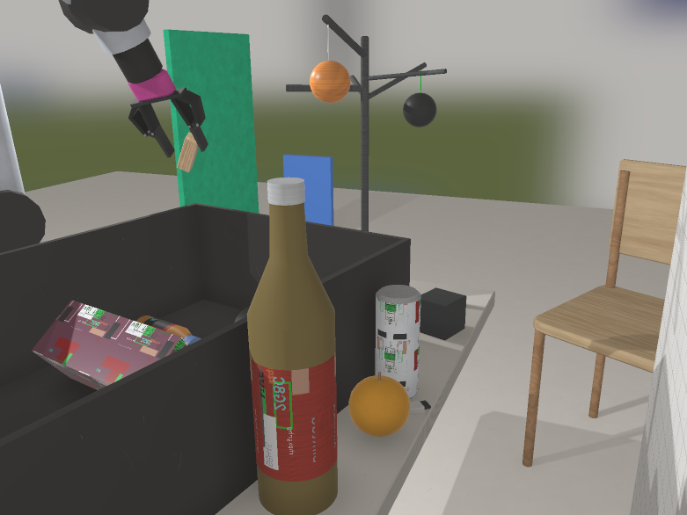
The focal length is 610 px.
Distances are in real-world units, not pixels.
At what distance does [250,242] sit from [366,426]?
1.326 feet

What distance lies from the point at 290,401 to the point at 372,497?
0.142 metres

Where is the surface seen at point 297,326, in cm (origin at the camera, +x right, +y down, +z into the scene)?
(-3.7, 5.6, 49.4)

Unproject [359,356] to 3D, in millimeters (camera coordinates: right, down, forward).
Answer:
(19, 119, 733)

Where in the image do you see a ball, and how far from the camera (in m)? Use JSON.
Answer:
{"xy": [330, 82], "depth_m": 0.842}

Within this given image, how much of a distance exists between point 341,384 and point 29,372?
42.2cm

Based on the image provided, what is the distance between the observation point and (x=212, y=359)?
520mm

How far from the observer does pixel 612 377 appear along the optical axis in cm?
226.3

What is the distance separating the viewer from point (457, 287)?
3.603ft

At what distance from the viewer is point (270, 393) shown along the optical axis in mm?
515

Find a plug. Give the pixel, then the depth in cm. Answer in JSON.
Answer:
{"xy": [419, 407], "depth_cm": 70.9}

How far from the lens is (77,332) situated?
0.734 meters

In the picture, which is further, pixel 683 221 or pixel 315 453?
pixel 683 221

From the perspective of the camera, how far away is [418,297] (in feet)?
2.311

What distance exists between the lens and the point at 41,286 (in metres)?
0.799

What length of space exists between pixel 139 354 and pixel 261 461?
8.35 inches

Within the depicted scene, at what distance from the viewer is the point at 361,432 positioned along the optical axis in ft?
2.216

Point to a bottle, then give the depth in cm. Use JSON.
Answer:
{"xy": [293, 367], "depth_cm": 50.3}

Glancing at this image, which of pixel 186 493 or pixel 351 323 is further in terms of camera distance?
pixel 351 323

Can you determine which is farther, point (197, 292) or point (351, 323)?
point (197, 292)
